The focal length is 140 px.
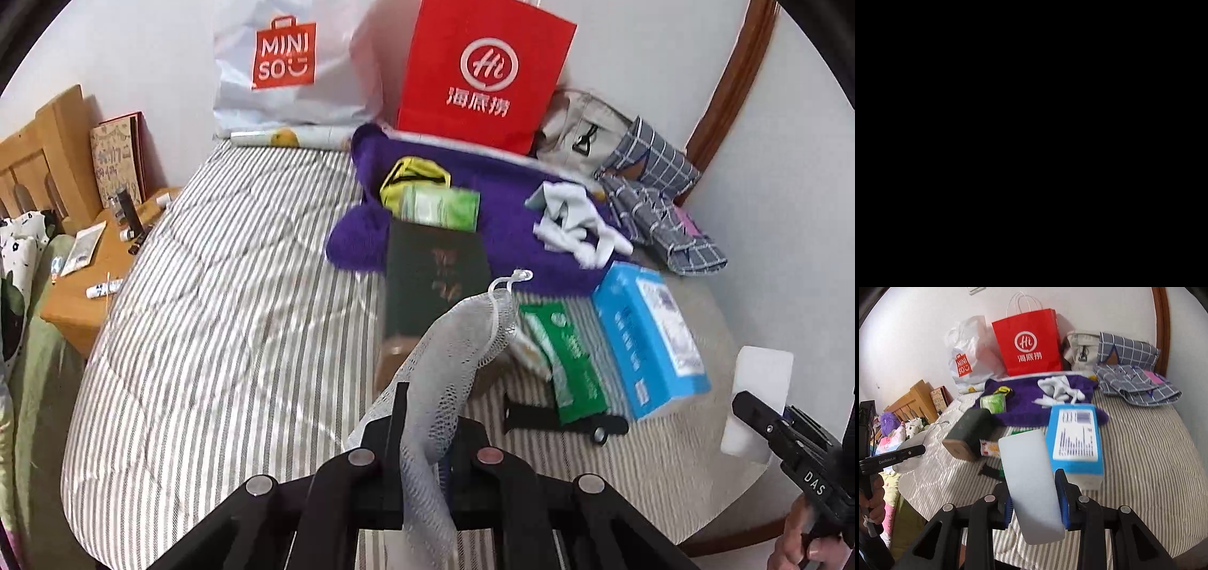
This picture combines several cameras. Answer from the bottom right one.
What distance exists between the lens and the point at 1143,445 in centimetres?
23.3

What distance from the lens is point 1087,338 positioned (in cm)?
40.1

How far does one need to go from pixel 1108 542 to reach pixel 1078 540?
4.6 cm

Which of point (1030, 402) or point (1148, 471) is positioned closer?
point (1148, 471)

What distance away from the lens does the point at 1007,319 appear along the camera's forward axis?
1.320 feet

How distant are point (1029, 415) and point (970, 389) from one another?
1.327ft

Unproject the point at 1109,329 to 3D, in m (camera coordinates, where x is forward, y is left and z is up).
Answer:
(0.427, -0.319, 0.434)

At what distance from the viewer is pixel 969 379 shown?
54.7 centimetres

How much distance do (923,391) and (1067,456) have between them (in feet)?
3.606

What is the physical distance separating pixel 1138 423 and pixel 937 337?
1034mm

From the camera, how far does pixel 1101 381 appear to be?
1.226 feet

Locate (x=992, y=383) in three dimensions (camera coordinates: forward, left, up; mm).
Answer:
(513, 157, 174)

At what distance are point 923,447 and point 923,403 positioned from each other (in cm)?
87.6

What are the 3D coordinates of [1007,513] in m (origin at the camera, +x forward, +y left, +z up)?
(0.070, 0.015, -0.049)

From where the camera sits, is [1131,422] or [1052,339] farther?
[1052,339]

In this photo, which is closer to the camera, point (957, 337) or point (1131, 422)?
point (1131, 422)

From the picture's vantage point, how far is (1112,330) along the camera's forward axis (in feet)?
1.392

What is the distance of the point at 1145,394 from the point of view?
302 millimetres

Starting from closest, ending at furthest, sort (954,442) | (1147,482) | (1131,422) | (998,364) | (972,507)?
1. (972,507)
2. (1147,482)
3. (954,442)
4. (1131,422)
5. (998,364)

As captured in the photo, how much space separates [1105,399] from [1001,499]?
39.4cm

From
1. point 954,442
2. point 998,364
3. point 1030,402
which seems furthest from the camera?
point 998,364

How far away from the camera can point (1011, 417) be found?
33.8 cm

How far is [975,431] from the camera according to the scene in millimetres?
289
